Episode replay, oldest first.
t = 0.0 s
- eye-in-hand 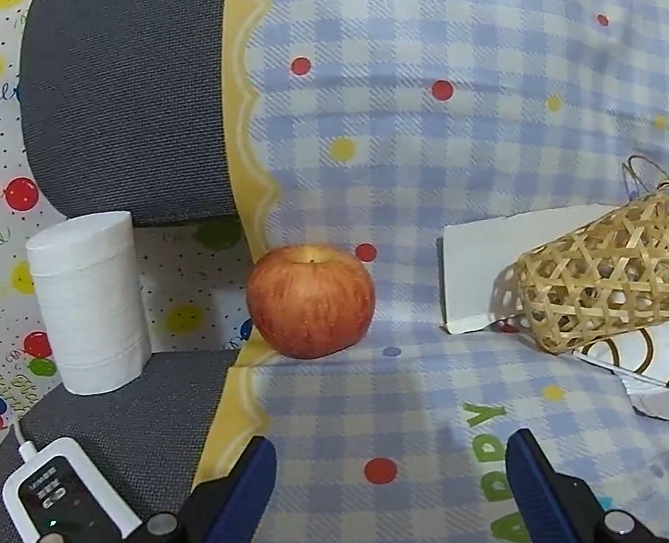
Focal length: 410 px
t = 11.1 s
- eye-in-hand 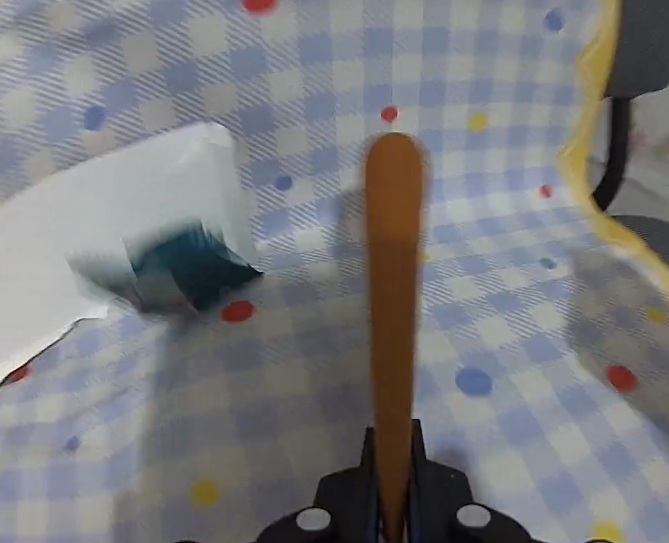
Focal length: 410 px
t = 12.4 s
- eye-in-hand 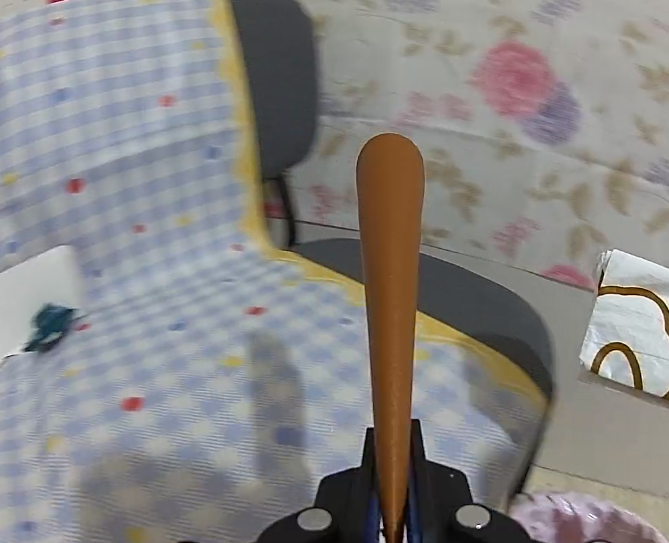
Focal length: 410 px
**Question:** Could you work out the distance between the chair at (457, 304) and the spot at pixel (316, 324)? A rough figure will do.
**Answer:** about 127 millimetres

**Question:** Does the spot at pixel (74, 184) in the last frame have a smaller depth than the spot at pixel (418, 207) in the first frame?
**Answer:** no

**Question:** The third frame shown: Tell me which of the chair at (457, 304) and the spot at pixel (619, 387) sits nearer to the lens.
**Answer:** the spot at pixel (619, 387)

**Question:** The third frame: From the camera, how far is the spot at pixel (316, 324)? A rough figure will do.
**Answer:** about 344 millimetres

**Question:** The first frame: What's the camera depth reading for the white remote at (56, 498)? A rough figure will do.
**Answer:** about 145 millimetres

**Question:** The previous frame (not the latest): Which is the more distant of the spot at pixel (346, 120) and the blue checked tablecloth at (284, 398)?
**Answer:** the spot at pixel (346, 120)

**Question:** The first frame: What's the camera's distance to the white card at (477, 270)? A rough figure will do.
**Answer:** about 275 millimetres

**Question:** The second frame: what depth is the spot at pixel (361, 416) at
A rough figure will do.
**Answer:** about 138 millimetres

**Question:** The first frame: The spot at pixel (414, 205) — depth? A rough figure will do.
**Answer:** about 262 millimetres

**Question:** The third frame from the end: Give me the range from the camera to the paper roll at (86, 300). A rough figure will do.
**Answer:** about 215 millimetres

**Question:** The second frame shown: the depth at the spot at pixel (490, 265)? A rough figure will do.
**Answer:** about 208 millimetres

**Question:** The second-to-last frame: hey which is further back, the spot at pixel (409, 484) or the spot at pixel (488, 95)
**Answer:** the spot at pixel (488, 95)

